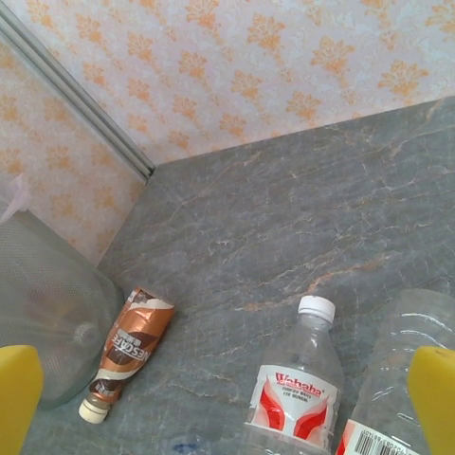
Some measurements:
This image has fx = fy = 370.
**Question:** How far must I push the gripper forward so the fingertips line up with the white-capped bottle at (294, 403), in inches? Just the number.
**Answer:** 4.6

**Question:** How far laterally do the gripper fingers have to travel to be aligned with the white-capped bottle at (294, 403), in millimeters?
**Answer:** right: 51

